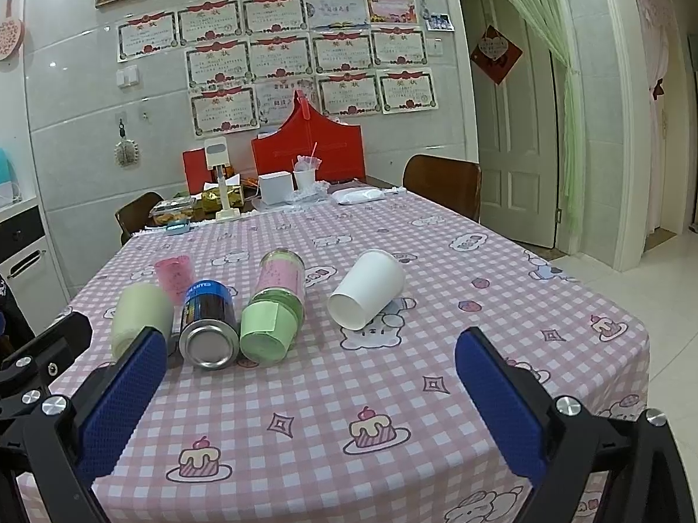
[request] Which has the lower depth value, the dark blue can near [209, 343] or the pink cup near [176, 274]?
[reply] the dark blue can
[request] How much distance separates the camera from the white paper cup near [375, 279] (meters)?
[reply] approximately 0.413 meters
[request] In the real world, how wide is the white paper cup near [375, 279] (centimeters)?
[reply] approximately 5.9 centimeters
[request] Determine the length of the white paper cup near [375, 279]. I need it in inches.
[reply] approximately 4.2 inches
